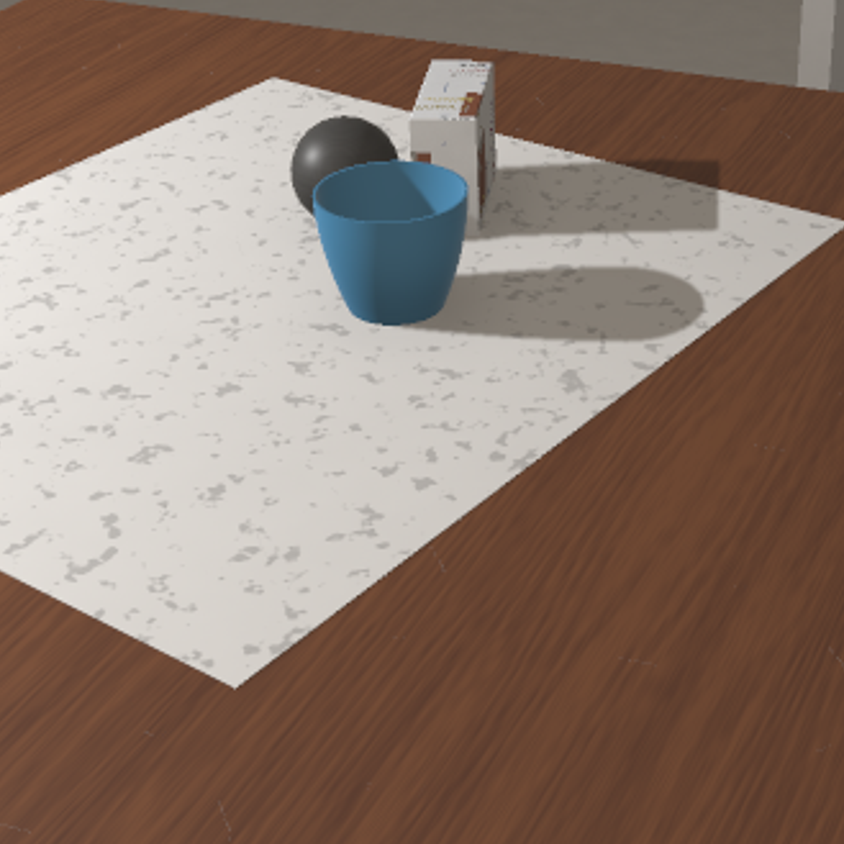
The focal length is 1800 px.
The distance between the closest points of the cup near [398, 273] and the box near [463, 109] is 4.0 cm.
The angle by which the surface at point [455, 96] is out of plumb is 90 degrees.
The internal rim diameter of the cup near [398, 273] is 6.9 cm.
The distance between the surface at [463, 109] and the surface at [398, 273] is 12.7 cm.
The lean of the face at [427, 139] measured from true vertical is 0 degrees.
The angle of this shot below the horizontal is 31 degrees.
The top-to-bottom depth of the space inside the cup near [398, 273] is 5.5 cm.
